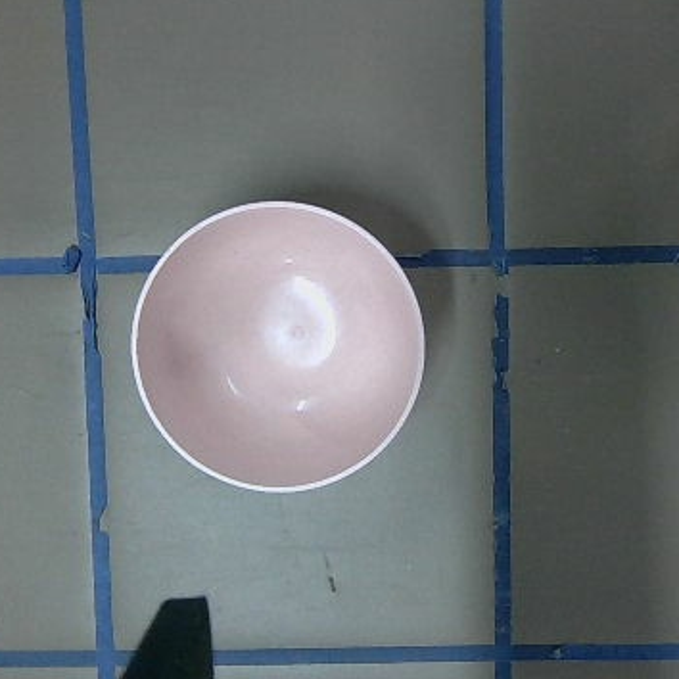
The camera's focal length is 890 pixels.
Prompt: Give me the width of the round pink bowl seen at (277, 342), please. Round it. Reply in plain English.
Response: I'd estimate 15 cm.

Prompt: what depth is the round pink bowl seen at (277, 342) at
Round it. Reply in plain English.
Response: The depth is 51 cm.

